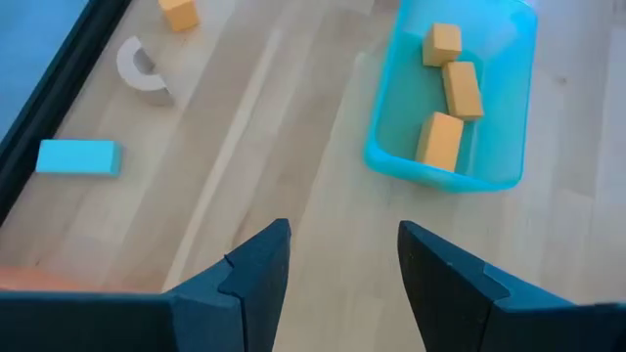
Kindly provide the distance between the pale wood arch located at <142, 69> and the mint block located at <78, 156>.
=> Around 9.8 centimetres.
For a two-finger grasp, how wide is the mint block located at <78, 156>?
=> Around 3.2 centimetres.
